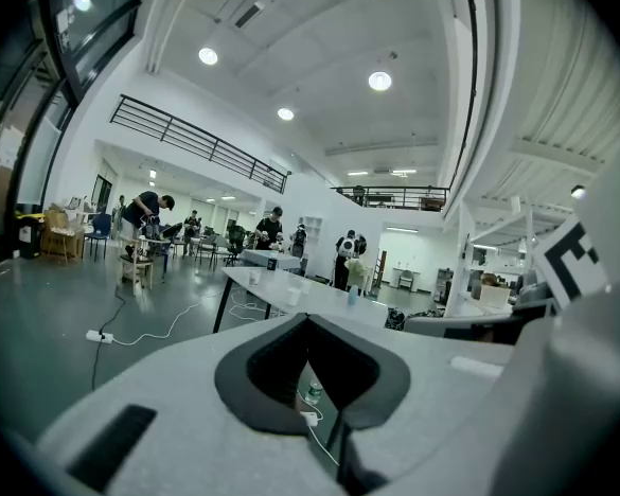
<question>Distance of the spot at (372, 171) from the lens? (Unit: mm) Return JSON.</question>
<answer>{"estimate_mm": 8222}</answer>
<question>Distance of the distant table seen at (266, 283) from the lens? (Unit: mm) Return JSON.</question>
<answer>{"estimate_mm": 1076}</answer>
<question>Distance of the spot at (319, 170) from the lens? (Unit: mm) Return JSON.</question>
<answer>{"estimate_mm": 7979}</answer>
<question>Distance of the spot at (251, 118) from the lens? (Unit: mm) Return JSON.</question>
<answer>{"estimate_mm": 4418}</answer>
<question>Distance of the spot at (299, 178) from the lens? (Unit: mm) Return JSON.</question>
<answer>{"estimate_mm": 5812}</answer>
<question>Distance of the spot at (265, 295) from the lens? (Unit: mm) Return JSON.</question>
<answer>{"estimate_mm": 859}</answer>
